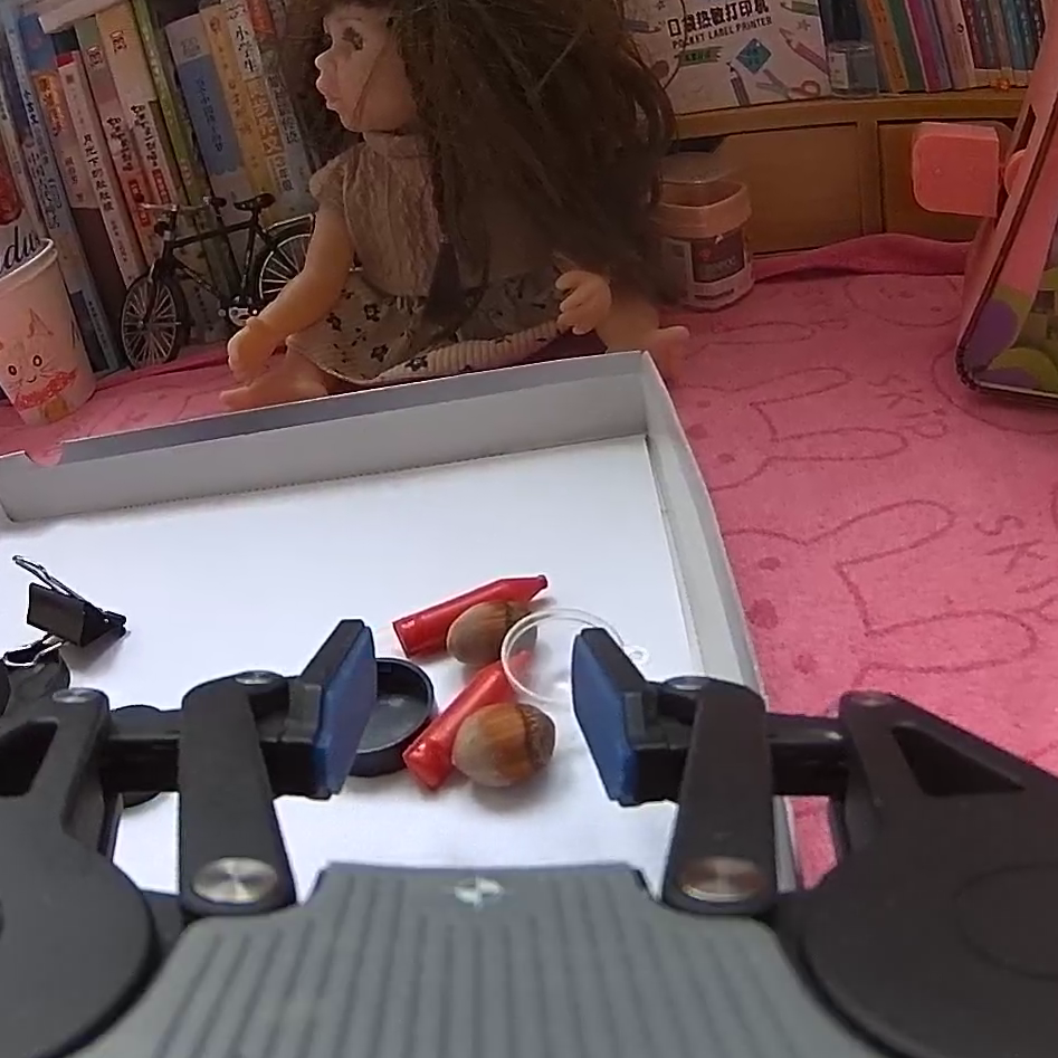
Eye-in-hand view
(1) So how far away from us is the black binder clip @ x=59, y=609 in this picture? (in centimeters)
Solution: 24.9 centimeters
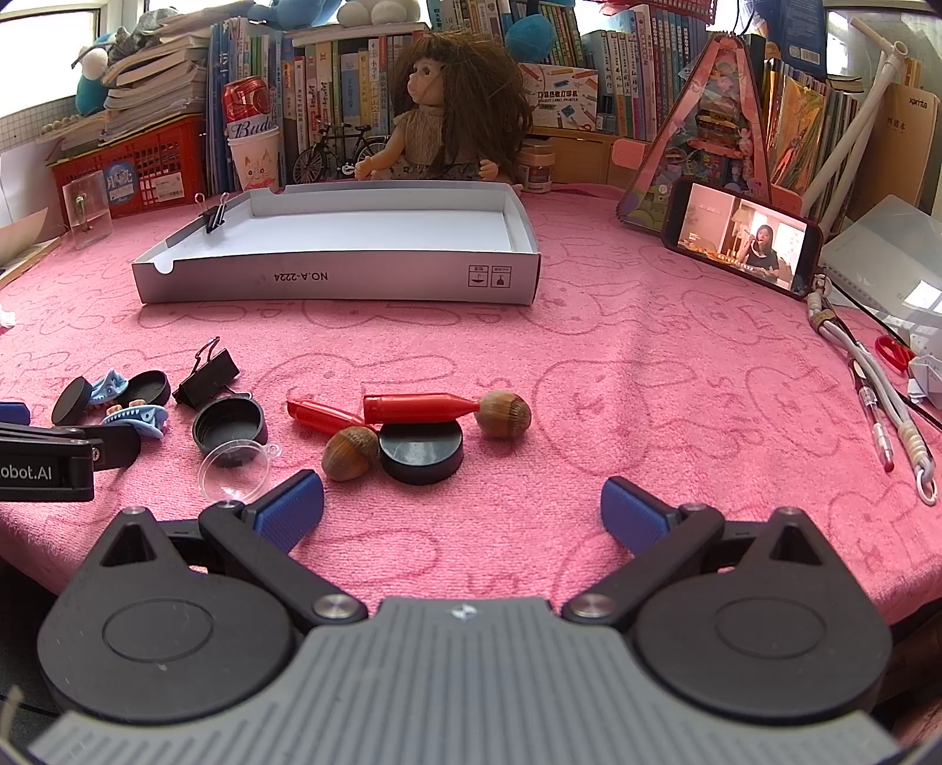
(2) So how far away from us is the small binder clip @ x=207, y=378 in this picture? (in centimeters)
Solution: 19.1 centimeters
